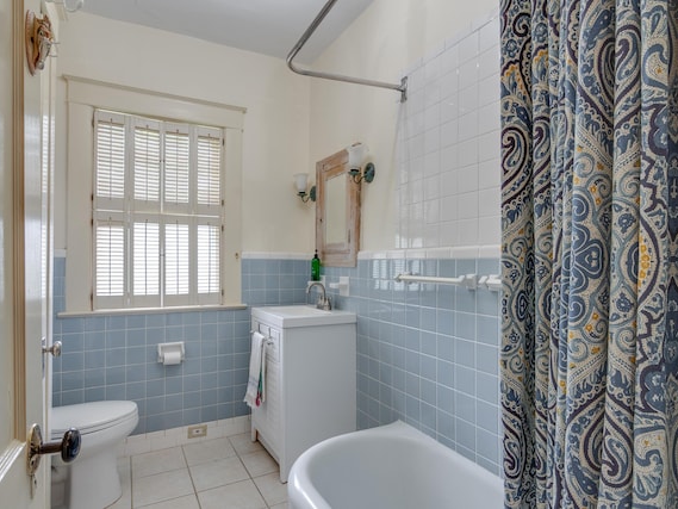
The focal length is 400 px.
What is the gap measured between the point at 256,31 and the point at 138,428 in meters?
2.82

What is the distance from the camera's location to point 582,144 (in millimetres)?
734

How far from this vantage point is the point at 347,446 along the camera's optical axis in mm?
1825

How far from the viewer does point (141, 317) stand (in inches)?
107

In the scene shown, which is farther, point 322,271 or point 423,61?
point 322,271

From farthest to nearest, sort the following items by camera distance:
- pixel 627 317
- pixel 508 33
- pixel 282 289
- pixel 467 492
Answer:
pixel 282 289 → pixel 467 492 → pixel 508 33 → pixel 627 317

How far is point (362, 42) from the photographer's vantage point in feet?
8.50

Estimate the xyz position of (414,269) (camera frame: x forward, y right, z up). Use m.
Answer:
(2.07, 0.38, -0.08)

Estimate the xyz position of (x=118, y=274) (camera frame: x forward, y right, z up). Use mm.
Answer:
(2680, -1461, -135)

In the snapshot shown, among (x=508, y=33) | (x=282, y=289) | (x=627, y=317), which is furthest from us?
(x=282, y=289)

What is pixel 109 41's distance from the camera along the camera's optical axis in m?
2.66

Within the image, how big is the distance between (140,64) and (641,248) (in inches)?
121

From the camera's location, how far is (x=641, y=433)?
0.64 m

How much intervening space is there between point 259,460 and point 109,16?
3.05 m

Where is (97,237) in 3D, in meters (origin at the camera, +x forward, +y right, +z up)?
(2.63, -1.57, 0.11)

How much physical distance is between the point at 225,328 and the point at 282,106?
1.78 metres

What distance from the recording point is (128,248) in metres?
2.71

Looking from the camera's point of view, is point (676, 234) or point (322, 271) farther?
point (322, 271)

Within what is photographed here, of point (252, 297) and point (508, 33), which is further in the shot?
point (252, 297)

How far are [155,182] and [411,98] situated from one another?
1817mm

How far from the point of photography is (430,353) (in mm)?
1932

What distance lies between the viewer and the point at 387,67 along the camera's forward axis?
2.34 m

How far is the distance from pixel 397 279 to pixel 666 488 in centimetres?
145
